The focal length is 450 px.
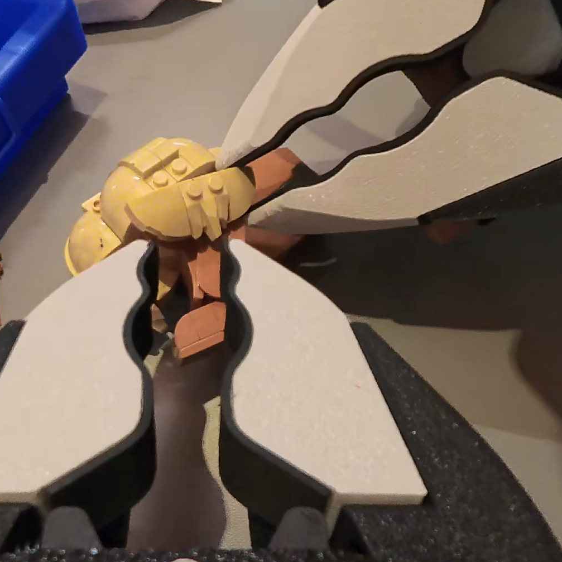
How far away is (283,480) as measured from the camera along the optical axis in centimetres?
6.7

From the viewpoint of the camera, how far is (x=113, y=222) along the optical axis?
14.1 centimetres

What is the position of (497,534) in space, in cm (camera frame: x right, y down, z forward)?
(2.6, 3.3, 6.5)

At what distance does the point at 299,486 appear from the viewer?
6.6 centimetres

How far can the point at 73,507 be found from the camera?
60 mm

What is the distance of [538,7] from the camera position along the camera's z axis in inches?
5.45

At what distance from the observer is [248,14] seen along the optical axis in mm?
273

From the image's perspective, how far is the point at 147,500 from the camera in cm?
15.4

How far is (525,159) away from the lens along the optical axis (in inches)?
5.29

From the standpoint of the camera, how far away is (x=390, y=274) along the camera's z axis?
0.201 metres
